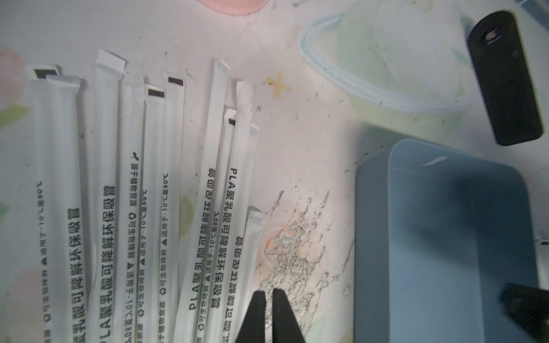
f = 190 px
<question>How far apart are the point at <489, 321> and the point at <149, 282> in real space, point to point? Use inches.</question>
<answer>13.1</answer>
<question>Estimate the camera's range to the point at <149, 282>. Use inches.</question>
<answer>5.0</answer>
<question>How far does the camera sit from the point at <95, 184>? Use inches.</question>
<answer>4.9</answer>
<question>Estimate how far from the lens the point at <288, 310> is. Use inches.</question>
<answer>3.0</answer>
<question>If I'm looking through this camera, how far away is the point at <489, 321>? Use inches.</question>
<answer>8.1</answer>
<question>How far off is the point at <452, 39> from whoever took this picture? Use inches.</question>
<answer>10.3</answer>
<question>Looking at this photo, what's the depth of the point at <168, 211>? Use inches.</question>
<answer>5.3</answer>
